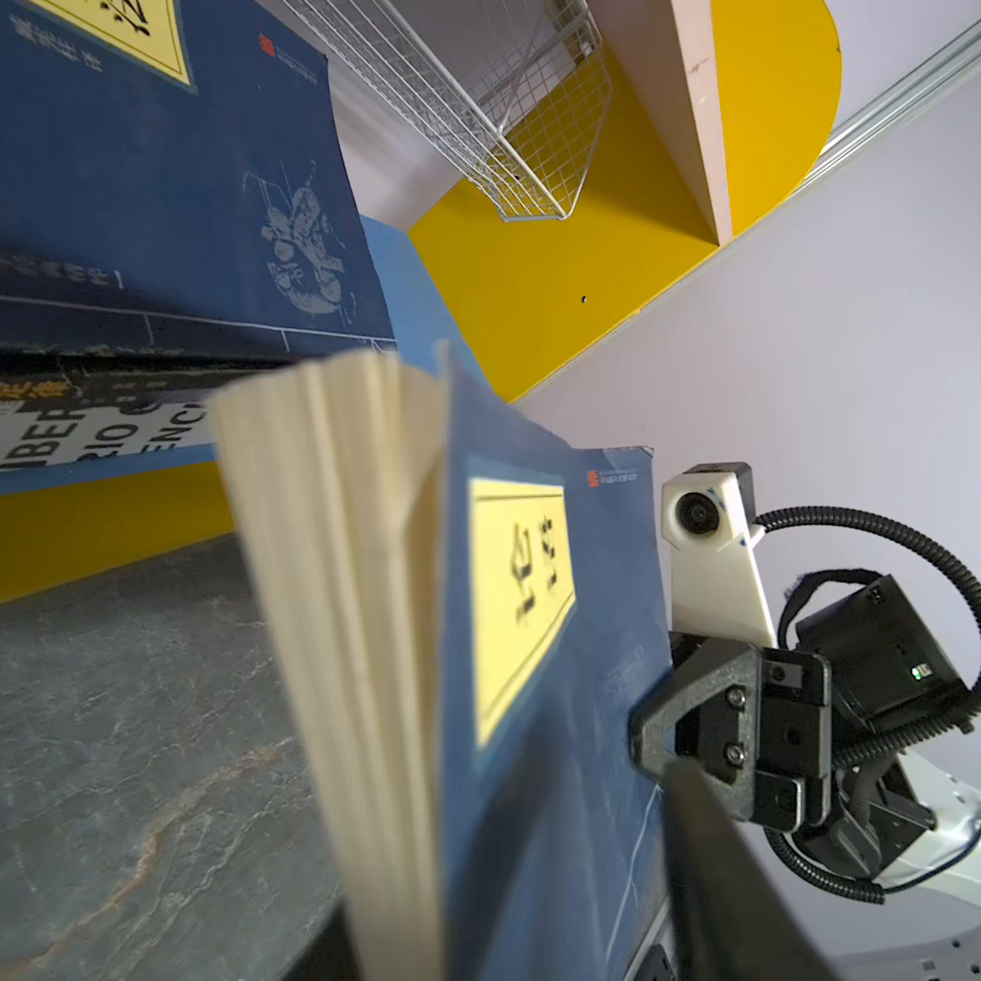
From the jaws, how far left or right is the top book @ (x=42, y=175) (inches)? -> left: 5.3 inches
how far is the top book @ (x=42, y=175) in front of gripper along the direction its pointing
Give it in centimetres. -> 10.9 centimetres
